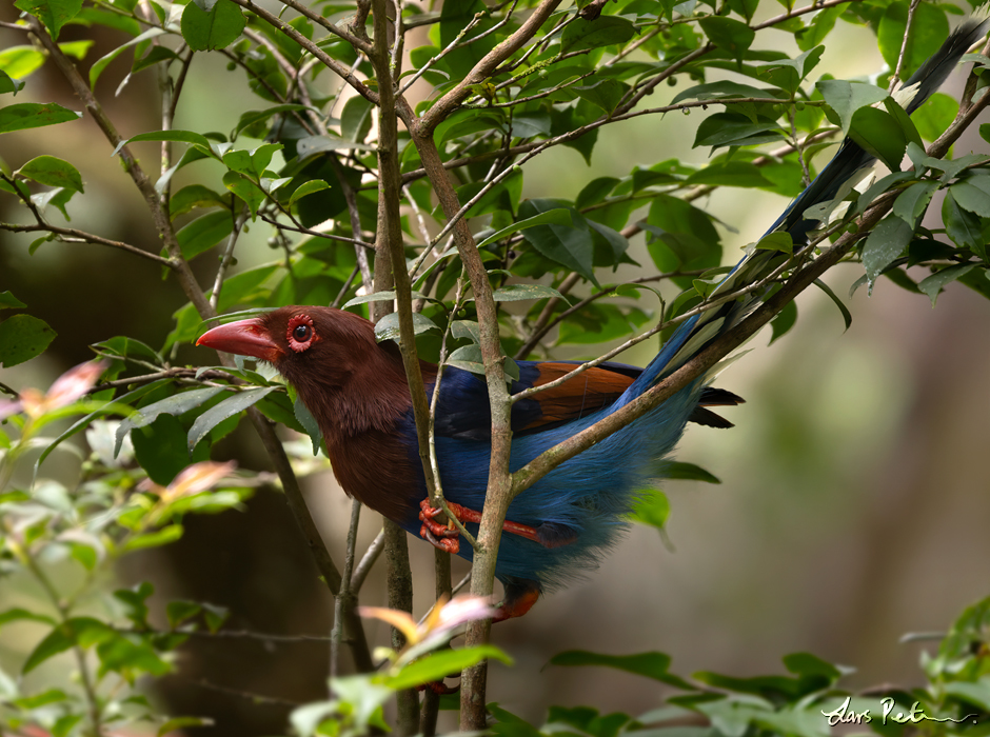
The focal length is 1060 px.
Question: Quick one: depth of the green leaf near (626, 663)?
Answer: 47.2 centimetres or so.

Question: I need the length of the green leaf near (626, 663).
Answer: That's around 6.3 centimetres.

